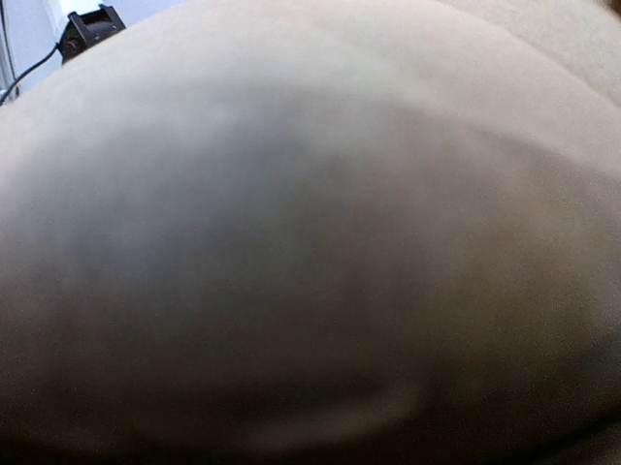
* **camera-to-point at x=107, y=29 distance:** 292 millimeters
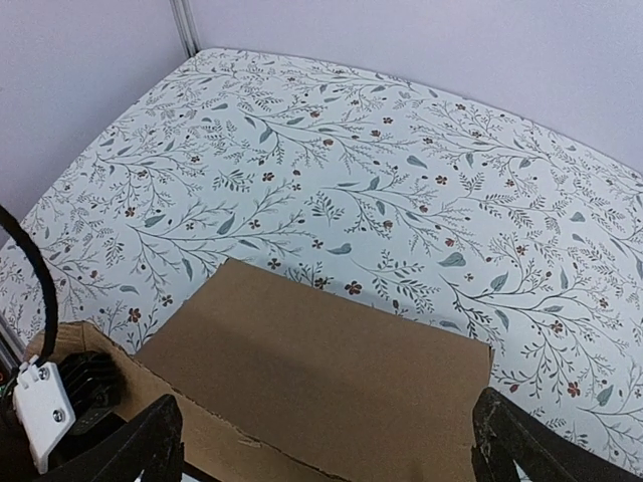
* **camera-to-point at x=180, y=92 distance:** 604 millimeters
